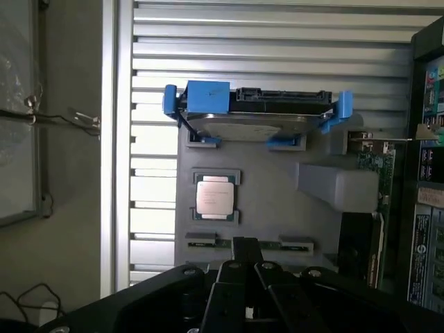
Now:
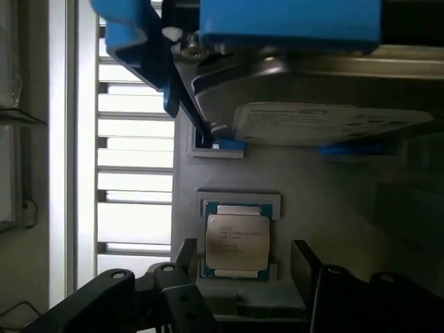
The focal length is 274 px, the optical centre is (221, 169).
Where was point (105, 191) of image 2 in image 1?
[135, 169]
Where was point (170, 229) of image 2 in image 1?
[175, 192]
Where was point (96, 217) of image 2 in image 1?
[129, 185]
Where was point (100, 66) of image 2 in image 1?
[133, 92]
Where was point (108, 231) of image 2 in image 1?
[137, 194]
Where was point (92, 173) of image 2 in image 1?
[127, 158]
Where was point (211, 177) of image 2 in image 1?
[200, 159]
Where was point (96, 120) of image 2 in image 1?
[130, 126]
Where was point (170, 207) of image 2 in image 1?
[175, 178]
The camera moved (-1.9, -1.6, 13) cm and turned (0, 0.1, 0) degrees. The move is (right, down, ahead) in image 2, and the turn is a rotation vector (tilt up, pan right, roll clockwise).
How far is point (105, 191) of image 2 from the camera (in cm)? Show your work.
In image 1: (135, 169)
Lens distortion: small
With the camera's turn undone = (135, 169) rotated by (0, -0.1, 0) degrees = (134, 169)
Shift in x = 134 - 105 = 29 px
Pixels from centre = 134 - 221 = -87 px
Depth = (focal length * move right - pixels from centre * move ahead) / shift = (274 * (-1.9) - (-87) * 13) / 29 = (-520.6 - (-1131)) / 29 = 610.4 / 29 = 21.0 cm
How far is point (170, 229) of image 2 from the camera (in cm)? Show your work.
In image 1: (175, 192)
Lens distortion: small
With the camera's turn undone = (175, 192) rotated by (0, -0.1, 0) degrees = (175, 192)
Shift in y = 192 - 229 = -37 px
Pixels from centre = 192 - 169 = 23 px
Depth = (focal length * move down - pixels from centre * move ahead) / shift = (274 * (-1.6) - 23 * 13) / (-37) = (-438.4 - 299) / (-37) = -737.4 / (-37) = 19.9 cm
